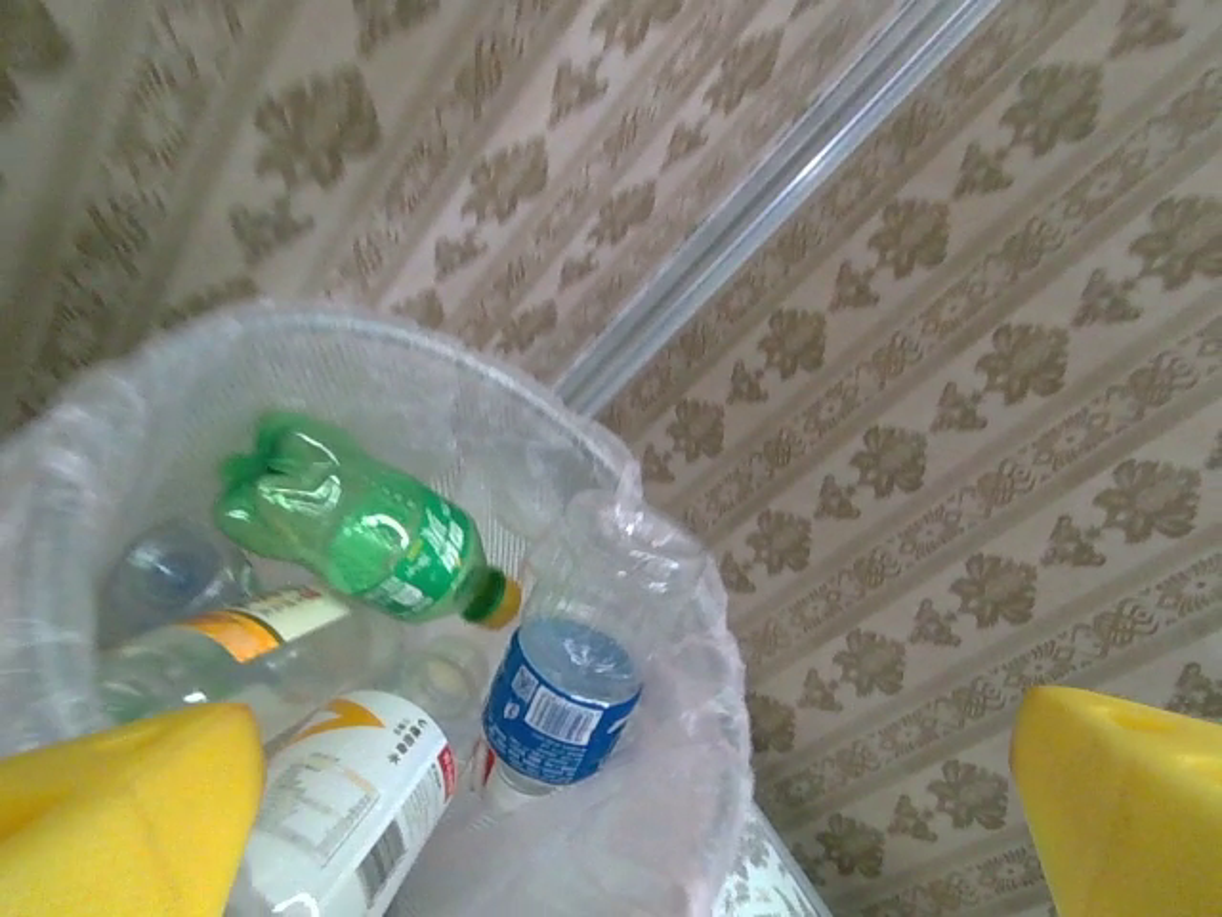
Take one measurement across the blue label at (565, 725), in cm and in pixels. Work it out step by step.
True span ≈ 5.8 cm
Edge pixels: (491, 690), (612, 747)
Apparent span = sqrt((612 - 491)^2 + (747 - 690)^2) = 134 px
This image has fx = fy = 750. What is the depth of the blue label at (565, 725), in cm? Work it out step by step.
Depth = focal length * true span / apparent span = 750 * 5.8 / 134 = 32.5 cm
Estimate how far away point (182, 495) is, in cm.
28.5
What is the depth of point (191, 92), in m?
0.308
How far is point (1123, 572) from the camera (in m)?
0.583
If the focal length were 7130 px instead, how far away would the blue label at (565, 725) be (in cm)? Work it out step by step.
Depth = focal length * true span / apparent span = 7130 * 5.8 / 134 = 308.6 cm
